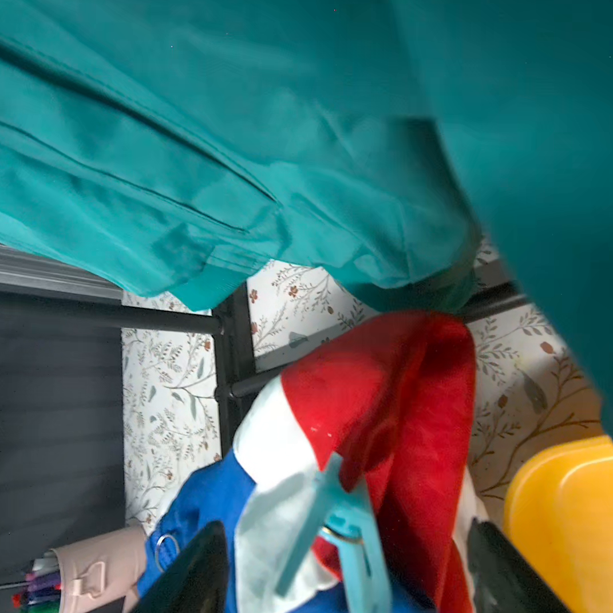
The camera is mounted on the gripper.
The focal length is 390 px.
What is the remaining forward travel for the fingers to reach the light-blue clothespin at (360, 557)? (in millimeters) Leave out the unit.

16

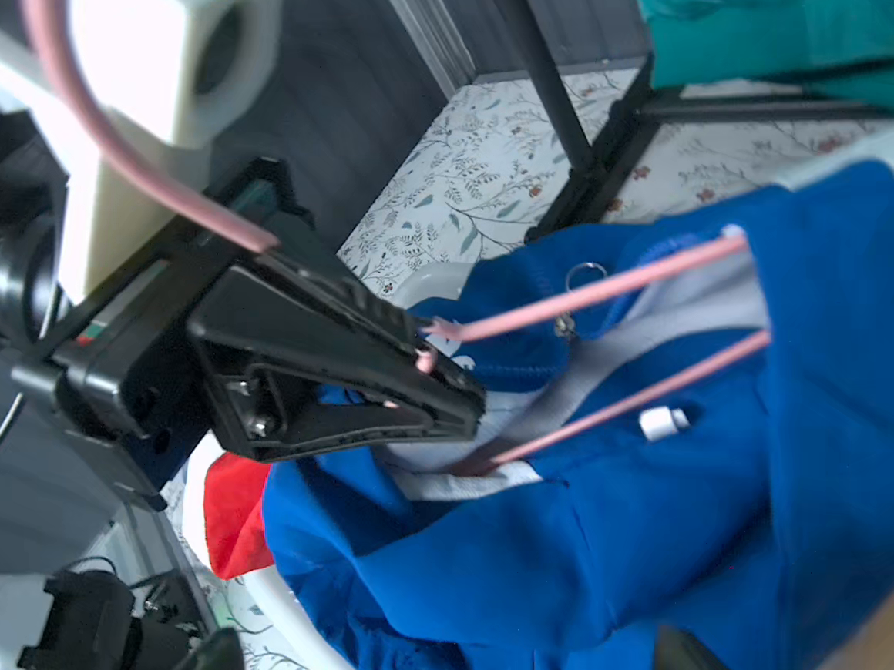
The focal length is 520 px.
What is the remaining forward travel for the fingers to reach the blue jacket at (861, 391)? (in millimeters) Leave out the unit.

48

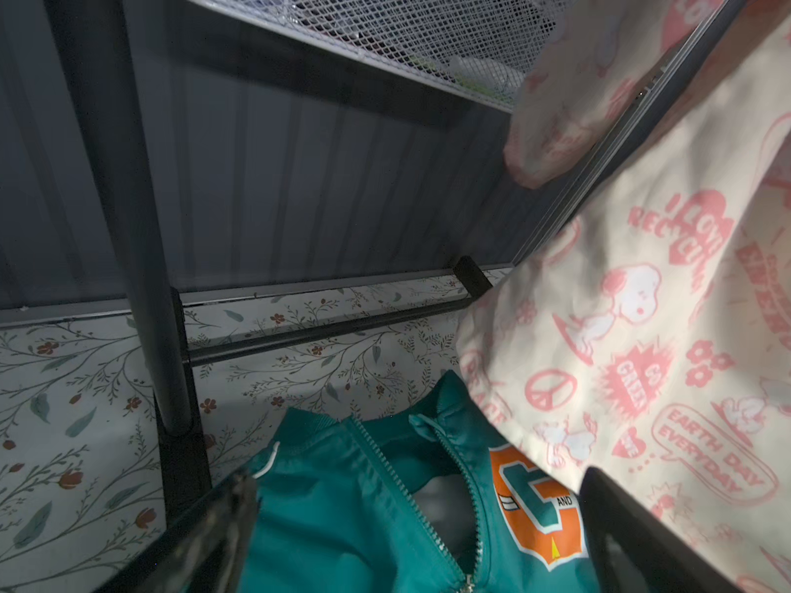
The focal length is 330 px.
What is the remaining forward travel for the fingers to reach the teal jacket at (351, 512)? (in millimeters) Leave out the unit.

70

